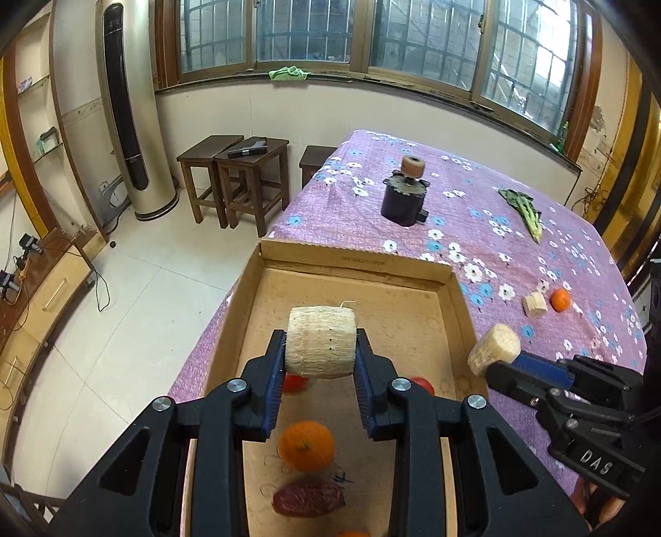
- Drag the tall air conditioner horizontally toward the nearest side edge of the frame. Which of its sides is at the back, right or left?
1. left
2. right
- 2
- To shift the view from the pale sugarcane chunk toward the tall air conditioner, should the camera pan left or right?
1. left
2. right
- 1
- For the pale sugarcane chunk and the tall air conditioner to be equally far from the camera by moving only the tall air conditioner, should the tall air conditioner go toward the camera or away from the camera?
1. away from the camera
2. toward the camera
- 2
- If a robot cleared objects in order of distance from the camera, nearest first, would the tall air conditioner be cleared before the pale sugarcane chunk?
1. yes
2. no
- 2
- With y growing downward, would a filter keeping objects whose y is smaller than the y of the tall air conditioner keep the pale sugarcane chunk?
1. no
2. yes
- 1
